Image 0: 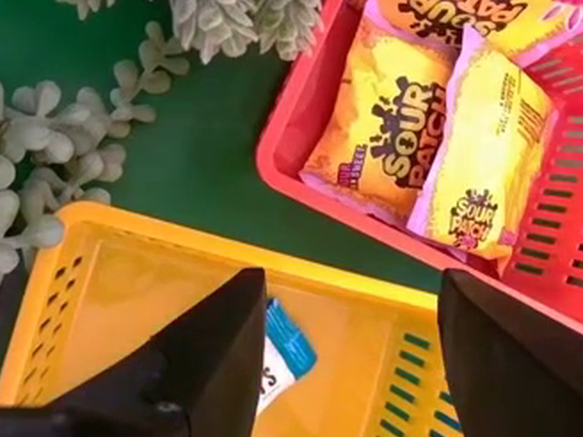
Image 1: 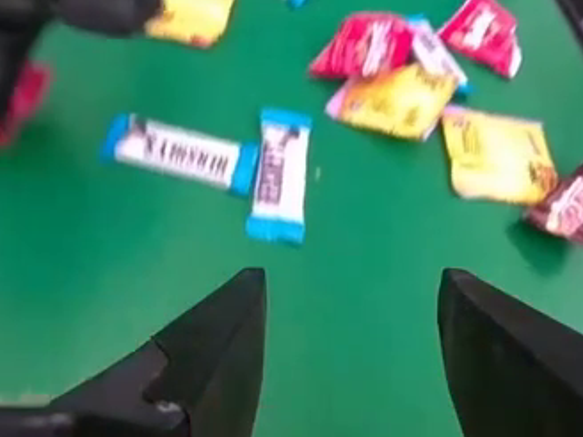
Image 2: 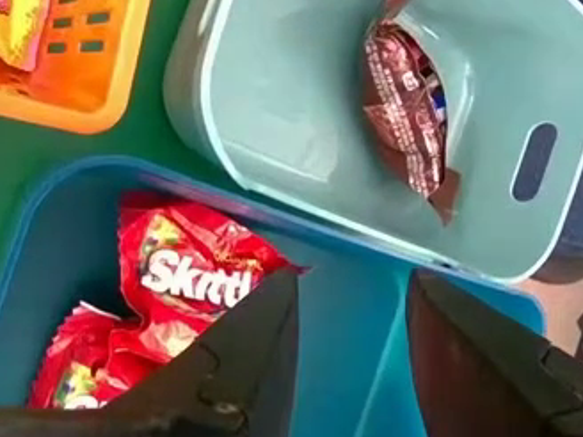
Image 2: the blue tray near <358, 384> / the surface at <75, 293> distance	0.134 m
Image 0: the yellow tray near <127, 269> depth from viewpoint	0.198 m
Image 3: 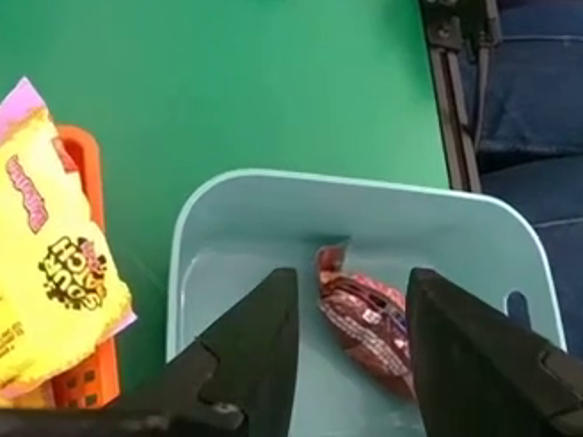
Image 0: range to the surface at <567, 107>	0.256 m
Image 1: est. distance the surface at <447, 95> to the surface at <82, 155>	0.252 m
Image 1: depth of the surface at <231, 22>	0.441 m
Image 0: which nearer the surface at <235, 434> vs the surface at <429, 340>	the surface at <235, 434>
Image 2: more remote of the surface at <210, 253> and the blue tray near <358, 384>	the blue tray near <358, 384>
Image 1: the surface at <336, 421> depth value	0.279 m
